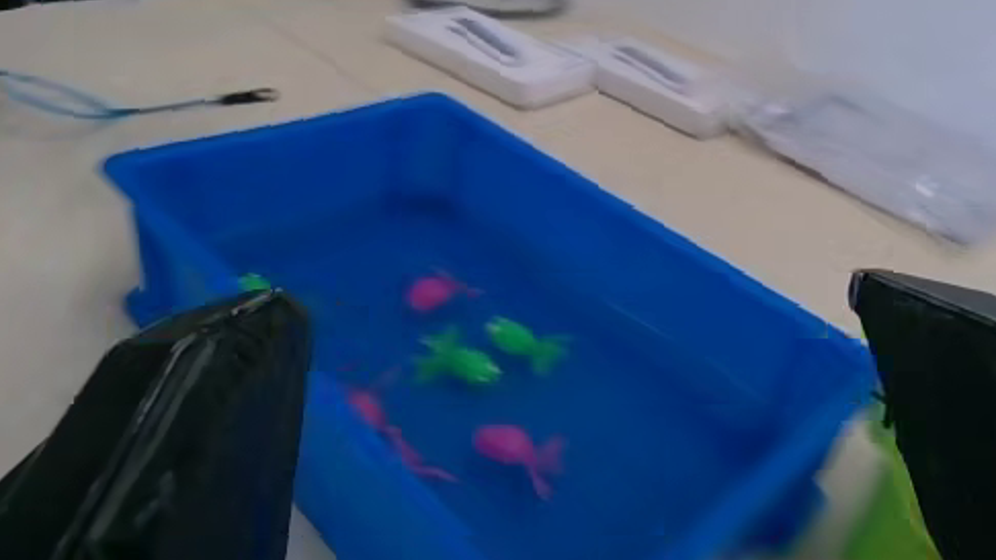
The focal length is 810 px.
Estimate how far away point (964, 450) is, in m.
0.076
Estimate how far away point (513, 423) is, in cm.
33.3
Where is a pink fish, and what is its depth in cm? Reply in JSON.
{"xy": [503, 444], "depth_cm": 31.8}
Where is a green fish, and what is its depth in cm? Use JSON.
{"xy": [513, 337], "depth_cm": 37.7}
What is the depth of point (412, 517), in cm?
22.6
